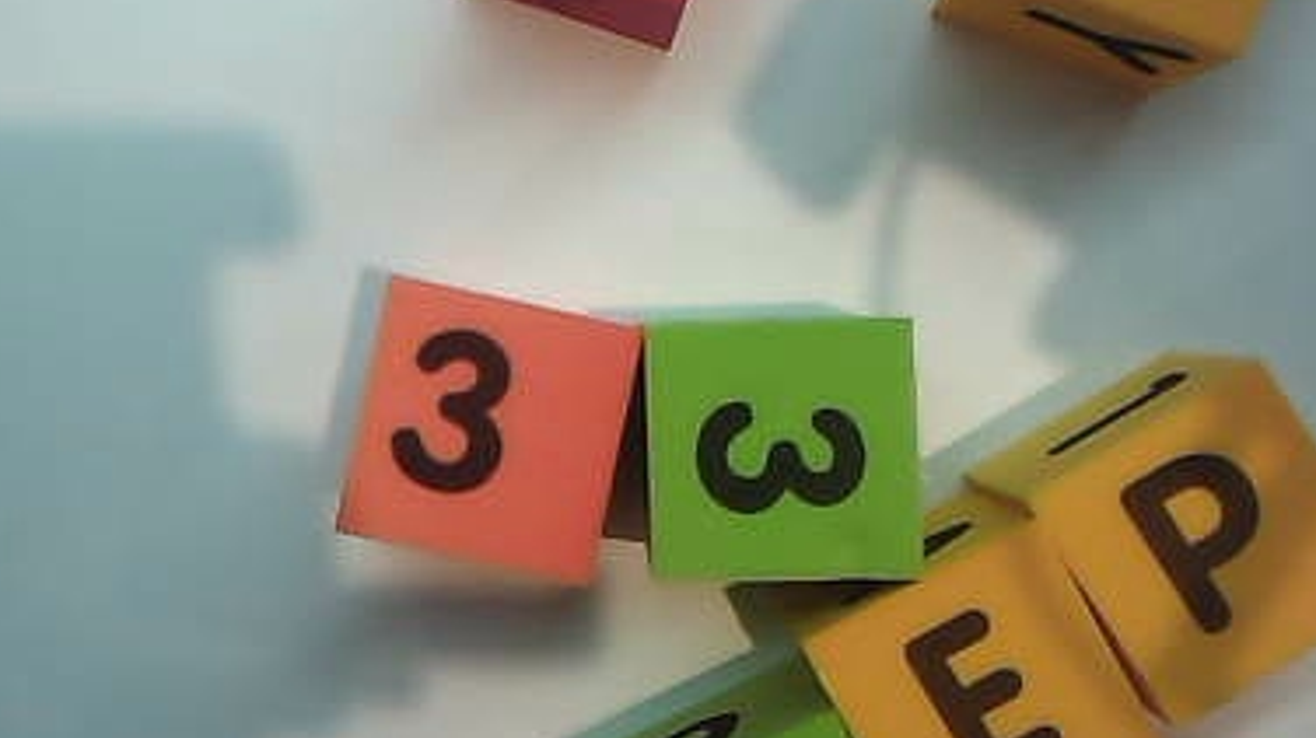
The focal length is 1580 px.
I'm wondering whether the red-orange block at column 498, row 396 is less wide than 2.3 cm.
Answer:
No.
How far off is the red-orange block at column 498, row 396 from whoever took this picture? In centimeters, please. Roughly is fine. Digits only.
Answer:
30
